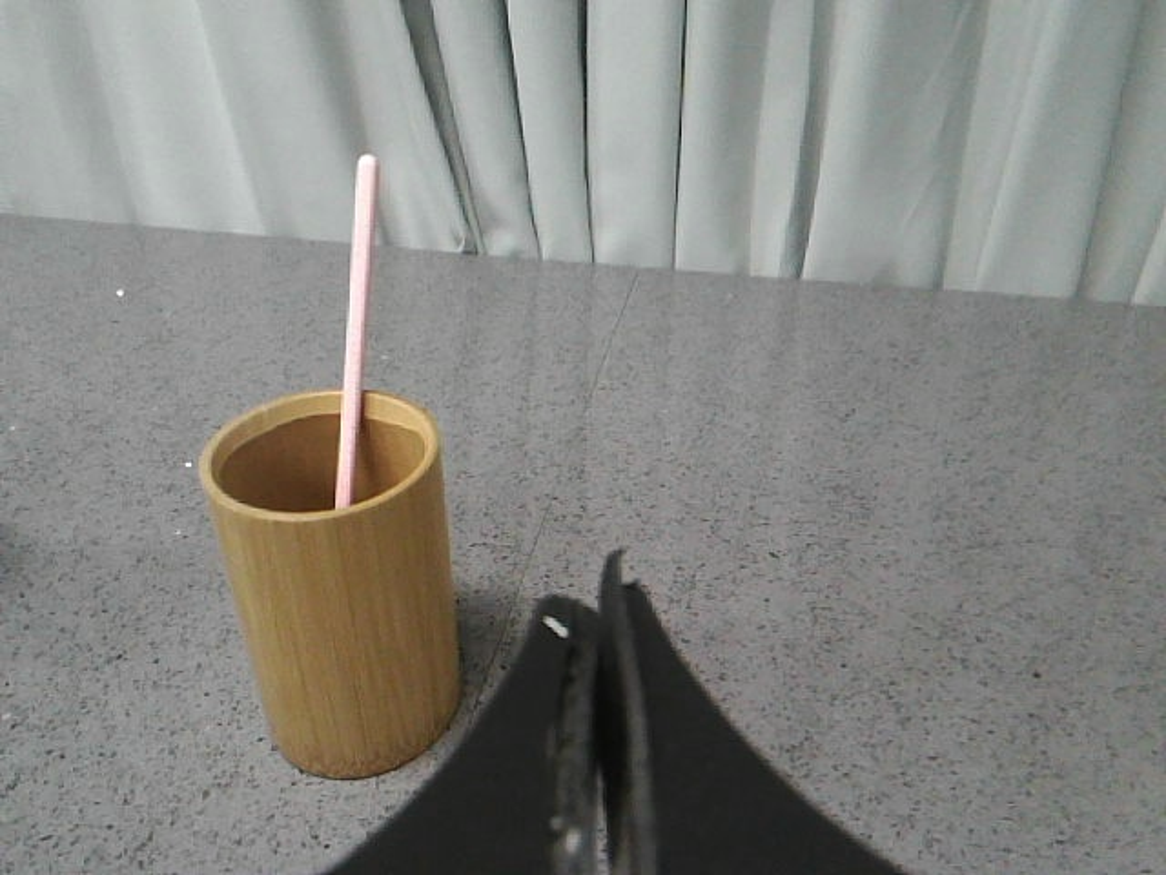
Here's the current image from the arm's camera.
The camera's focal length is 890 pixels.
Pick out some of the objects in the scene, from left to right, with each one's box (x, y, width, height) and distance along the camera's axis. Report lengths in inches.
- white curtain: [0, 0, 1166, 304]; 26.2 in
- brown cup: [200, 392, 259, 386]; 12.2 in
- pink straw: [335, 155, 44, 354]; 13.3 in

